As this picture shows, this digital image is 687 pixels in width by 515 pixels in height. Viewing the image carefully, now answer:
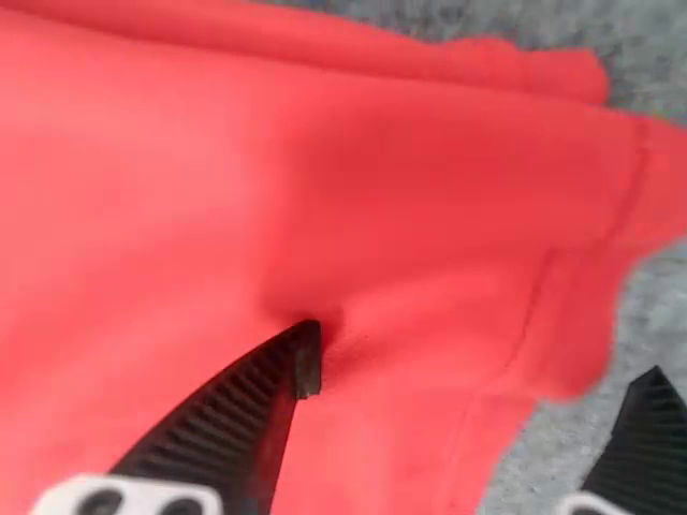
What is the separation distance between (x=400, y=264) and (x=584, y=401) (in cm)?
8.9

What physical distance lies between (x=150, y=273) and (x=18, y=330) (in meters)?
0.044

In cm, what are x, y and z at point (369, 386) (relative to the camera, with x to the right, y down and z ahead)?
(0.9, 3.8, 13.9)

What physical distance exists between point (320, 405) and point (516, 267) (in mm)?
69

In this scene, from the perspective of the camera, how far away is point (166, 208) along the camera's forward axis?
0.407 ft

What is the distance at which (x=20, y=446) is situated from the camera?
0.155 meters

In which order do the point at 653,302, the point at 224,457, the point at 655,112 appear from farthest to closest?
1. the point at 653,302
2. the point at 655,112
3. the point at 224,457

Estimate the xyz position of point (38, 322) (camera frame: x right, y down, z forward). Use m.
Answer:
(-0.085, 0.019, 0.137)

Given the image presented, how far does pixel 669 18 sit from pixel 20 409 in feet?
0.650

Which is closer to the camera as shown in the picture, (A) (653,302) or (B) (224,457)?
(B) (224,457)

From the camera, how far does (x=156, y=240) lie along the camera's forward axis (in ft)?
0.420

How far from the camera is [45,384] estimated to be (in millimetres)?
146

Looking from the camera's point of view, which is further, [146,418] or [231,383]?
[146,418]

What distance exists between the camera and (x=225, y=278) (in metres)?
0.131

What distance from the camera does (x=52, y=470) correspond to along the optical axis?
0.521ft

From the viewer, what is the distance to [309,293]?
0.428ft

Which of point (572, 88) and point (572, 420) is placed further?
point (572, 420)

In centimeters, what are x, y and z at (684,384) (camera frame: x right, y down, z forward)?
(11.3, 4.3, 15.9)

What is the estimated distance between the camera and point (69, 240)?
0.421 ft

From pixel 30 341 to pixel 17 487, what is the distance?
61 mm

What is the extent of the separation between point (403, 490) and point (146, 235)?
109 mm

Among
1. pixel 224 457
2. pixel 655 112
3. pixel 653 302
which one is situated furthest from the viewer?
pixel 653 302

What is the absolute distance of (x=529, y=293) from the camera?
4.90 inches
